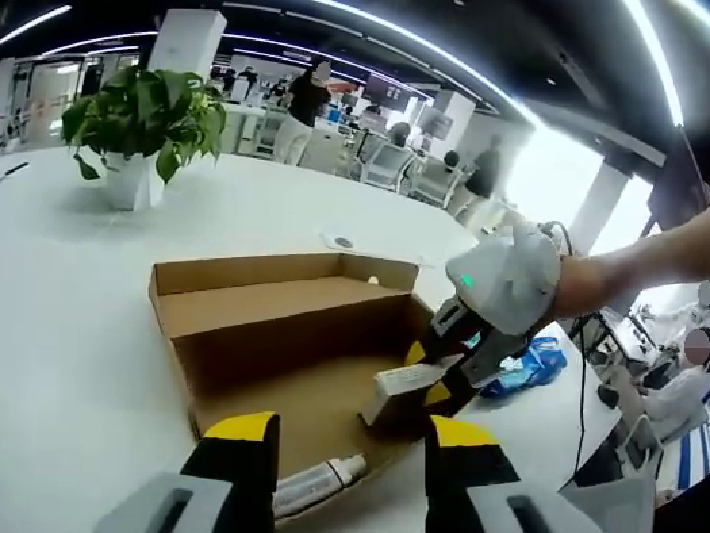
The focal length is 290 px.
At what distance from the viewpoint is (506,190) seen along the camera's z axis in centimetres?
451.1

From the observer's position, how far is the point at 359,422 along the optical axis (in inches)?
10.63

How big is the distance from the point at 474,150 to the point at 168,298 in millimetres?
5868

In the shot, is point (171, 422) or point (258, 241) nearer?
point (171, 422)

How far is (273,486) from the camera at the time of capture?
0.243ft

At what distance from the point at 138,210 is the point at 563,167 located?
519.7cm

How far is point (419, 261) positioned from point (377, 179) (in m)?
2.293

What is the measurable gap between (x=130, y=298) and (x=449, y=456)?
1.281 feet

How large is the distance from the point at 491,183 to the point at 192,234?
3314 mm

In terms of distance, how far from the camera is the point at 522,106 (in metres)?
3.663

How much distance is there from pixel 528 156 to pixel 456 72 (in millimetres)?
1933

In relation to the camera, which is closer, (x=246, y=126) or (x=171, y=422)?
(x=171, y=422)

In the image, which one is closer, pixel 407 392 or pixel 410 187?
pixel 407 392

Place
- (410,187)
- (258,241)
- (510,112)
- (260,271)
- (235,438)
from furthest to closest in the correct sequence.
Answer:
(510,112) → (410,187) → (258,241) → (260,271) → (235,438)

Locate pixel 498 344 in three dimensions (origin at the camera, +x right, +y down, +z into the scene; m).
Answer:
(0.124, 0.065, 0.217)

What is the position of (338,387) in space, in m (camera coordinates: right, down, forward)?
(-0.018, 0.137, 0.302)

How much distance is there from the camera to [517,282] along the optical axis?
16.9cm

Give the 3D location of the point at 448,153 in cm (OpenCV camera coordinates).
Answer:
(101.4, -124.4, 282.6)

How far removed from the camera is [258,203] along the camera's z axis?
0.653 meters

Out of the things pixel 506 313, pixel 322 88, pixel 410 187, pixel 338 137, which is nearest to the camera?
pixel 506 313

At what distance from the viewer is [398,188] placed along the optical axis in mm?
3012

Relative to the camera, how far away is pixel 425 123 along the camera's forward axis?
10.644 feet

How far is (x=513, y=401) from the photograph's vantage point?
37.9 cm
